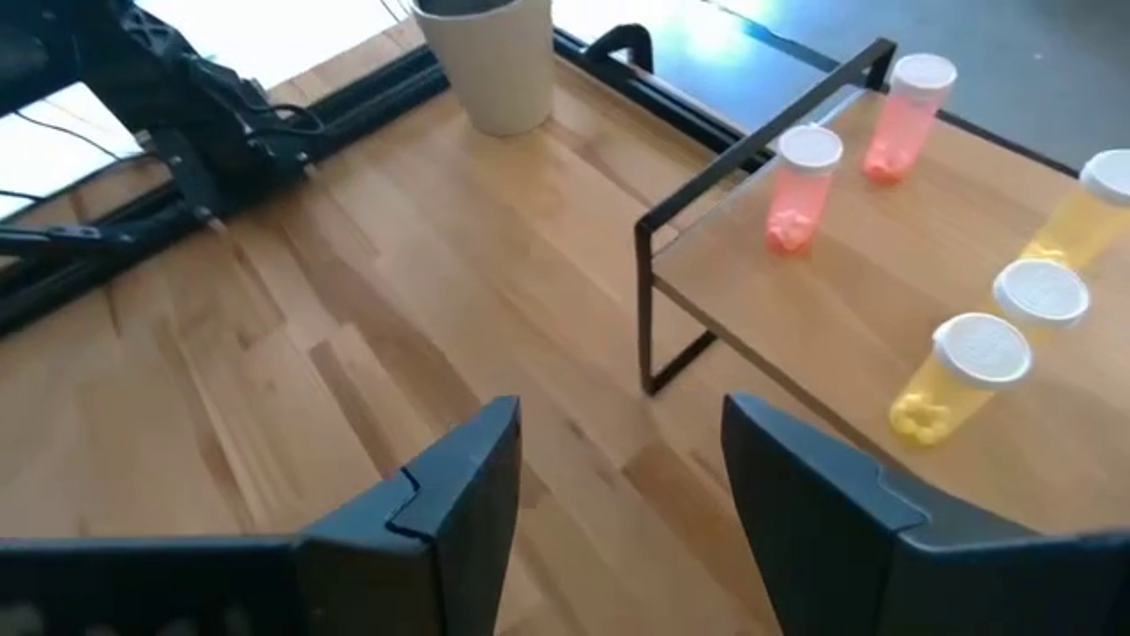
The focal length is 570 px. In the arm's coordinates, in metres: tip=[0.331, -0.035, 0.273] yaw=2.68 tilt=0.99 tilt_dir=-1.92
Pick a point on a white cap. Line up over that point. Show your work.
White cap: pixel (1042, 294)
Spot straight below the gripper: (669, 624)
Error right in the picture ≈ 0.140 m
Error up in the picture ≈ 0.074 m
Picture right, in the arm's axes = (cos(yaw), sin(yaw)) = (cos(2.68), sin(2.68)) = (-0.895, 0.445)
Picture up, in the arm's axes = (-sin(yaw), cos(yaw)) = (-0.445, -0.895)
Move = error right * picture right + error up * picture up = 0.140 * (-0.895, 0.445) + 0.074 * (-0.445, -0.895) = (-0.158, -0.004) m
Goal = tip + move = (0.331, -0.035) + (-0.158, -0.004) = (0.173, -0.039) m
Length of the move = sqrt((-0.158)^2 + (-0.004)^2) = 0.158 m
Lined up to begin with (within 0.02 m)? 0.158 >= 0.02, so no
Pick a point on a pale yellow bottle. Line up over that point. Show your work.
Pale yellow bottle: pixel (1088, 221)
Spot straight below the gripper: (669, 624)
Error right in the picture ≈ 0.187 m
Error up in the picture ≈ 0.121 m
Picture right, in the arm's axes = (cos(yaw), sin(yaw)) = (cos(2.68), sin(2.68)) = (-0.895, 0.445)
Picture up, in the arm's axes = (-sin(yaw), cos(yaw)) = (-0.445, -0.895)
Move = error right * picture right + error up * picture up = 0.187 * (-0.895, 0.445) + 0.121 * (-0.445, -0.895) = (-0.221, -0.025) m
Goal = tip + move = (0.331, -0.035) + (-0.221, -0.025) = (0.110, -0.060) m
Length of the move = sqrt((-0.221)^2 + (-0.025)^2) = 0.222 m
Lined up to begin with (within 0.02 m)? 0.222 >= 0.02, so no
